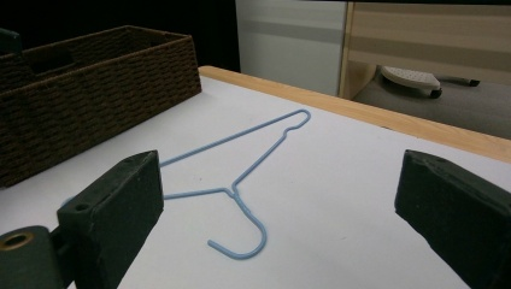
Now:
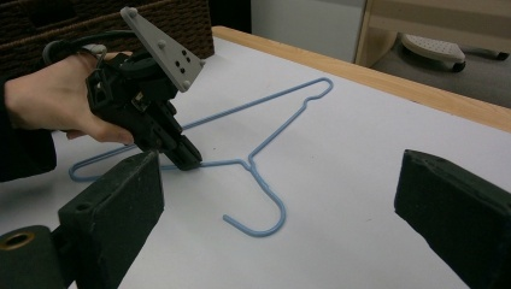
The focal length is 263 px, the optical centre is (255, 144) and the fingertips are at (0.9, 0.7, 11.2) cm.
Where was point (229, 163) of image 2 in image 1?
[214, 191]
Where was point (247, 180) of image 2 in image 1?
[230, 207]
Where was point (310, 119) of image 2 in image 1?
[289, 148]
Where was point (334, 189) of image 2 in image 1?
[312, 211]
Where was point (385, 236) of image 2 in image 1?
[359, 253]
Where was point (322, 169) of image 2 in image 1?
[301, 193]
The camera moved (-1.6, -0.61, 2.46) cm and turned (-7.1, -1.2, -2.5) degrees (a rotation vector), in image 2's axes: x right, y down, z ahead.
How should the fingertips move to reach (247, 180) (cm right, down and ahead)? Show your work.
In image 1: (230, 207)
Lens distortion: small
Without the rotation = (230, 207) rotated by (7.1, 1.2, 2.5) degrees = (234, 172)
Shift in x = 234 - 247 = -13 px
Pixels from centre = 234 - 255 = -21 px
Depth = (focal length * move right - pixels from centre * move ahead) / shift = (263 * (-1.6) - (-21) * 2.46) / (-13) = (-420.8 - (-51.66)) / (-13) = -369.14 / (-13) = 28.4 cm
Right of the camera = (x - centre x) * depth / focal length = (247 - 255) * 28.4 / 263 = -0.9 cm
Down from the camera = (y - centre y) * depth / focal length = (180 - 144) * 28.4 / 263 = 3.9 cm
Offset = (right, down, depth) - fingertips = (-0.9, 3.9, 28.4) - (0.9, 0.7, 11.2) = (-1.8, 3.2, 17.2) cm
Between the fingers? no
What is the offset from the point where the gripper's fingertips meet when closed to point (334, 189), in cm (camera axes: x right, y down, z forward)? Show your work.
In image 1: (312, 211)
Lens distortion: small
Without the rotation = (312, 211) rotated by (7.1, 1.2, 2.5) degrees = (314, 180)
Shift in x = 314 - 334 = -20 px
Pixels from centre = 314 - 255 = 59 px
Depth = (focal length * move right - pixels from centre * move ahead) / shift = (263 * (-1.6) - 59 * 2.46) / (-20) = (-420.8 - 145.14) / (-20) = -565.94 / (-20) = 28.3 cm
Right of the camera = (x - centre x) * depth / focal length = (334 - 255) * 28.3 / 263 = 8.5 cm
Down from the camera = (y - centre y) * depth / focal length = (189 - 144) * 28.3 / 263 = 4.8 cm
Offset = (right, down, depth) - fingertips = (8.5, 4.8, 28.3) - (0.9, 0.7, 11.2) = (7.6, 4.1, 17.1) cm
Between the fingers? no
